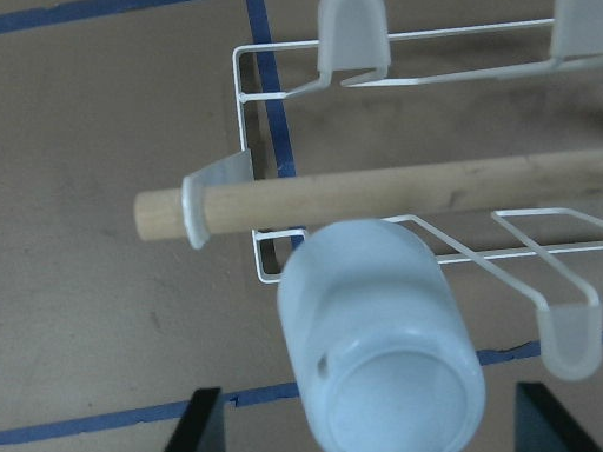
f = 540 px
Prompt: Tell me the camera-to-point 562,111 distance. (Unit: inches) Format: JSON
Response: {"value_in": 12.2}

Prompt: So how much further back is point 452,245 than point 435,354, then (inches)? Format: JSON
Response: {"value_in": 6.5}

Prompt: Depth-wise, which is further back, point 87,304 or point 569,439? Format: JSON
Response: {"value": "point 87,304"}

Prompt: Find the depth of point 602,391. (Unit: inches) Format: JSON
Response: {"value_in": 13.4}

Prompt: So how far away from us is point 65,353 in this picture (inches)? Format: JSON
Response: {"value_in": 13.4}

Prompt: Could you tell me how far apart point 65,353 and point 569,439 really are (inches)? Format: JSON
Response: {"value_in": 11.9}

